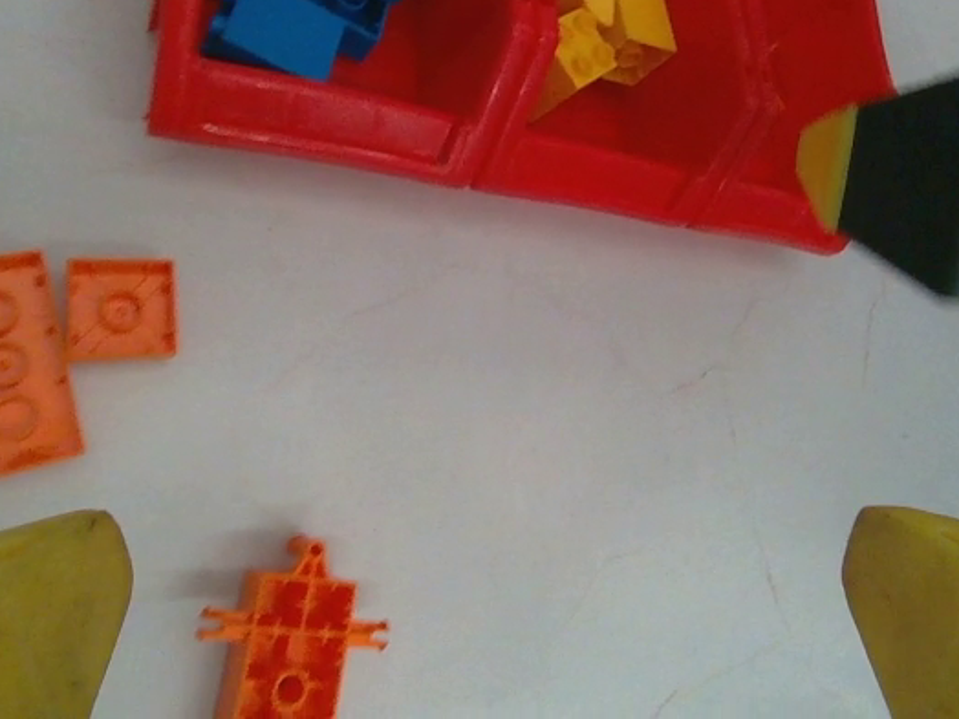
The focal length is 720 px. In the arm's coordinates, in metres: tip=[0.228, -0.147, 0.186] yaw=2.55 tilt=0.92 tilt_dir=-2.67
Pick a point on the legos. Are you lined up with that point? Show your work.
Legos: at (0, 363)
Where the gripper would land if it went straight down: (205, 531)
Error right in the picture ≈ -0.064 m
Error up in the picture ≈ 0.047 m
Picture right, in the arm's axes = (cos(yaw), sin(yaw)) = (cos(2.55), sin(2.55)) = (-0.830, 0.558)
Picture up, in the arm's axes = (-sin(yaw), cos(yaw)) = (-0.558, -0.830)
Move = error right * picture right + error up * picture up = -0.064 * (-0.830, 0.558) + 0.047 * (-0.558, -0.830) = (0.027, -0.075) m
Goal = tip + move = (0.228, -0.147) + (0.027, -0.075) = (0.255, -0.222) m
Distance to move = sqrt(0.027^2 + (-0.075)^2) = 0.080 m
Lined up (within 0.02 m)? 0.080 >= 0.02, so no
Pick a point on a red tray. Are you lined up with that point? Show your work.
Red tray: at (326, 149)
Where the gripper would land if it went straight down: (205, 531)
Error right in the picture ≈ 0.022 m
Error up in the picture ≈ 0.128 m
Picture right, in the arm's axes = (cos(yaw), sin(yaw)) = (cos(2.55), sin(2.55)) = (-0.830, 0.558)
Picture up, in the arm's axes = (-sin(yaw), cos(yaw)) = (-0.558, -0.830)
Move = error right * picture right + error up * picture up = 0.022 * (-0.830, 0.558) + 0.128 * (-0.558, -0.830) = (-0.090, -0.094) m
Goal = tip + move = (0.228, -0.147) + (-0.090, -0.094) = (0.138, -0.241) m
Distance to move = sqrt((-0.090)^2 + (-0.094)^2) = 0.130 m
Lined up (within 0.02 m)? 0.130 >= 0.02, so no
